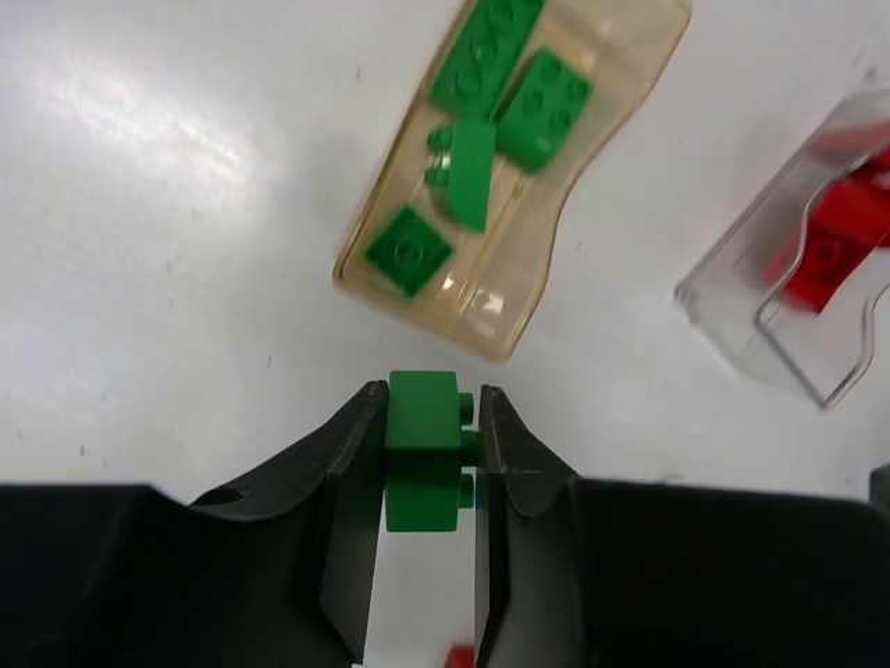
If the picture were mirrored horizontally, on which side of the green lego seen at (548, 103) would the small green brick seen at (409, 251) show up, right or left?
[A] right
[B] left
A
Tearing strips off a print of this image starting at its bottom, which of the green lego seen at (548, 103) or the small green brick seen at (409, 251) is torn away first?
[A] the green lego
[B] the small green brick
B
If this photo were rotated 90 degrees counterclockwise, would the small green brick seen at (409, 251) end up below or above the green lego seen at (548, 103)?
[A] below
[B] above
A
